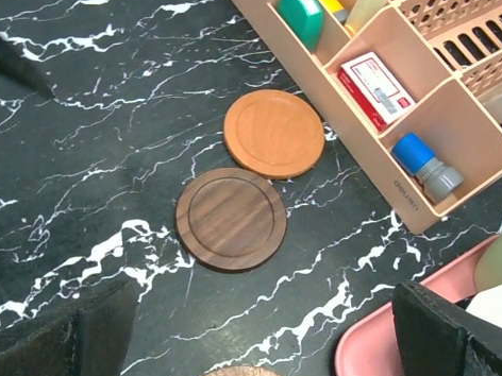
* **the dark brown coaster at (230, 211) camera range (centimetres):** 37.2
* **the pink tray camera depth (centimetres):** 35.3
* **the plain orange-brown coaster at (273, 135) width across (centimetres):** 9.0
* **range the plain orange-brown coaster at (273, 135) to the pink tray at (368, 360) (centimetres):** 20.5
